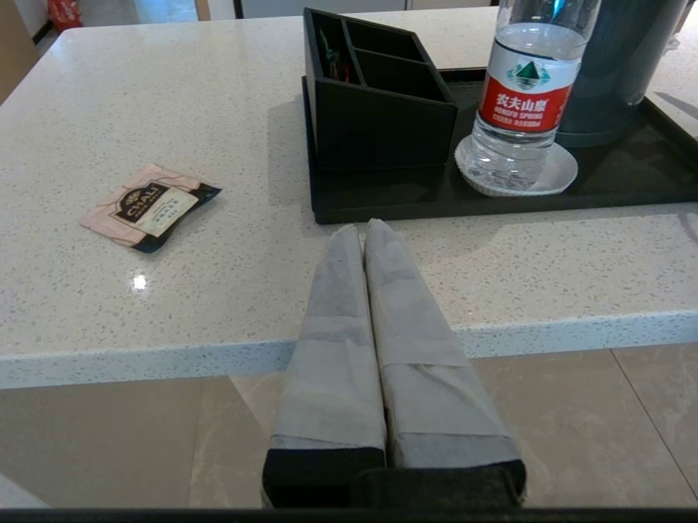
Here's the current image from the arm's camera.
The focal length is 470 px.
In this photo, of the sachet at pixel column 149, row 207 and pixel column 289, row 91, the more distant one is pixel column 289, row 91.
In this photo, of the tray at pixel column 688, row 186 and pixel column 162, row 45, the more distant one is pixel column 162, row 45.
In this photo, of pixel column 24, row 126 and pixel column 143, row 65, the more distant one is pixel column 143, row 65.
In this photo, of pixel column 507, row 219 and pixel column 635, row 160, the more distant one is pixel column 635, row 160.
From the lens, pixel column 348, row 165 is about 16.8 in away.
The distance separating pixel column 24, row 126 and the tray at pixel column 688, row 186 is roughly 25.9 in.
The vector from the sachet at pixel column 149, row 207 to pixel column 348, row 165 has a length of 6.9 in.
